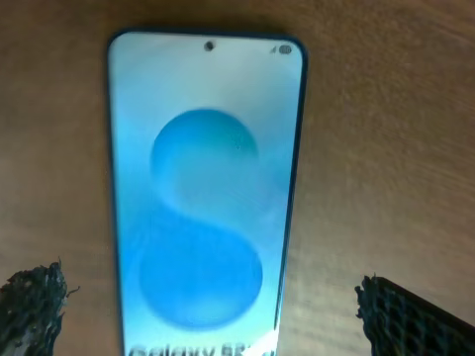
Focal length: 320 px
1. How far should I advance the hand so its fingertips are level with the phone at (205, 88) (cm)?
Approximately 5.8 cm.
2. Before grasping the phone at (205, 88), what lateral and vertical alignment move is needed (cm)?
Approximately 0.4 cm left and 4.9 cm up.
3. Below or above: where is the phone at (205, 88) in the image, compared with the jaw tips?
In the image, the phone at (205, 88) is above the jaw tips.
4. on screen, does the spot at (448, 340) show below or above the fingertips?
The spot at (448, 340) appears below the fingertips in the photo.
